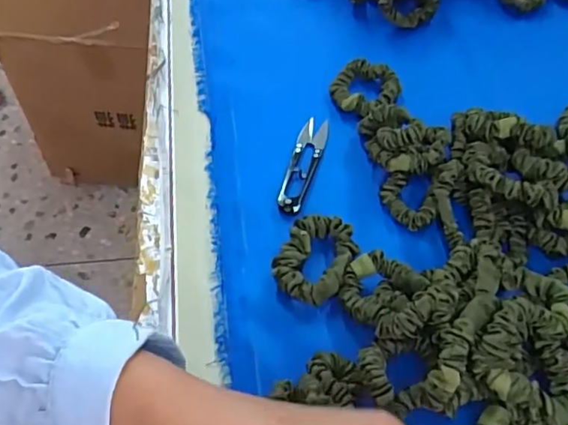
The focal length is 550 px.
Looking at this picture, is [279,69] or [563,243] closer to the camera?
[563,243]

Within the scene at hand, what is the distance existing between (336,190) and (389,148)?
2.09 inches

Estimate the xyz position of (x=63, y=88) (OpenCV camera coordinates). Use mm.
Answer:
(-436, -246, 1087)

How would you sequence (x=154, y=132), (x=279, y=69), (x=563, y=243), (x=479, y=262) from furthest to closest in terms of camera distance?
(x=279, y=69)
(x=154, y=132)
(x=563, y=243)
(x=479, y=262)

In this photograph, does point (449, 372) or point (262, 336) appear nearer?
point (449, 372)

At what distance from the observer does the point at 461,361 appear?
0.960ft

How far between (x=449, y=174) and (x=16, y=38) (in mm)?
902

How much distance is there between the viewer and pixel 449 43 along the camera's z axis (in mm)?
547

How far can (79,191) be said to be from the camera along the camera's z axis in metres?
1.299

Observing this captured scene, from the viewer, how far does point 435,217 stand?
1.327ft

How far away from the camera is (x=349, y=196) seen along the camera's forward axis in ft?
1.424

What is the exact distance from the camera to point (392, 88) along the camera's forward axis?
476 mm

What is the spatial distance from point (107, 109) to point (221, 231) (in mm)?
814

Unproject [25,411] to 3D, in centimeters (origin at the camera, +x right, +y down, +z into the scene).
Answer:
(-11.9, 9.1, 25.2)

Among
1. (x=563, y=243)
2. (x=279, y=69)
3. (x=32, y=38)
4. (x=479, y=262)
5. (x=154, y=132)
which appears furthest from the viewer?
(x=32, y=38)

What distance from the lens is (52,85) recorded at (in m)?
1.086

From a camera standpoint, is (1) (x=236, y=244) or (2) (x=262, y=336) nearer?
(2) (x=262, y=336)

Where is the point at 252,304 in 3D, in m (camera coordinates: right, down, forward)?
(-0.021, 0.060, 0.361)

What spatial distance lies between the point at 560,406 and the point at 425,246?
5.54 inches

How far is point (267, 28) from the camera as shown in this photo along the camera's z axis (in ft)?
1.789

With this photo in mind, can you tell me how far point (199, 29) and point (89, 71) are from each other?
0.577 meters

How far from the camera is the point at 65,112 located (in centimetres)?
114.0

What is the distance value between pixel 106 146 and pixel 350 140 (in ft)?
2.831
